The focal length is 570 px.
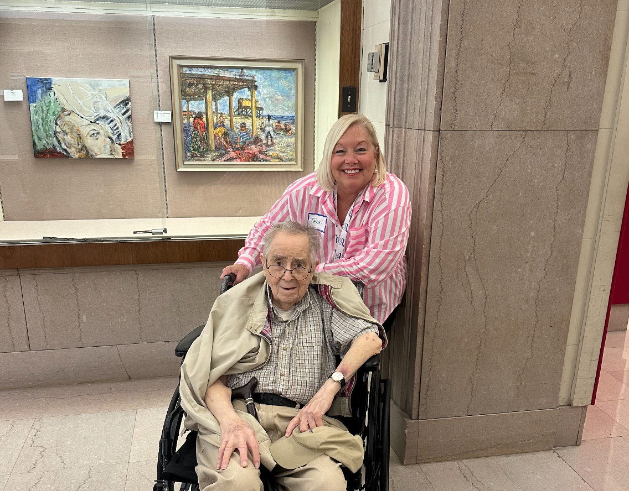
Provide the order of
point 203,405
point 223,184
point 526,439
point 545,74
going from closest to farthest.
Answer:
point 203,405
point 545,74
point 526,439
point 223,184

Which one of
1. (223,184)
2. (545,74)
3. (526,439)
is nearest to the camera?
(545,74)

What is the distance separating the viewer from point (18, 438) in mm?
2703

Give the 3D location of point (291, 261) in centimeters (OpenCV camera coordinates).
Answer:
(-8, 5, 188)

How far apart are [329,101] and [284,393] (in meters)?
1.84

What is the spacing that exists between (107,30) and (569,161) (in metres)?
2.31

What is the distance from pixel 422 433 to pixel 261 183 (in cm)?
162

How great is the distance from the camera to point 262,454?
1713 mm

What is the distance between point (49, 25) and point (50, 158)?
0.67m

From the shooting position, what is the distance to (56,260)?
119 inches

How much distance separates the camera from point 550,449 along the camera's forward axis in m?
2.71

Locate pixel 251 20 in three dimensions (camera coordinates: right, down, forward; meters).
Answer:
(-0.34, -1.20, 3.02)

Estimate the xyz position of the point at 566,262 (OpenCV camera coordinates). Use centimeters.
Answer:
(109, 7, 246)

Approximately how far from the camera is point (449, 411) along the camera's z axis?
8.41 feet

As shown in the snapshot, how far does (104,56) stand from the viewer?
9.61 feet

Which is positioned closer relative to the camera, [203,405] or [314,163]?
[203,405]

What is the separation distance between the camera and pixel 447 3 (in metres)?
2.08

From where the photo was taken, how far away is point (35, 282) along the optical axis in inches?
121

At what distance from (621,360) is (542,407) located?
139 centimetres

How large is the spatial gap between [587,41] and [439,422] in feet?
5.61

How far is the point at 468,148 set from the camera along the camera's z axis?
2.24 meters

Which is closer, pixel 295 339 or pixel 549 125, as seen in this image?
pixel 295 339

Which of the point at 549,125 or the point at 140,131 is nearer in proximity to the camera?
the point at 549,125
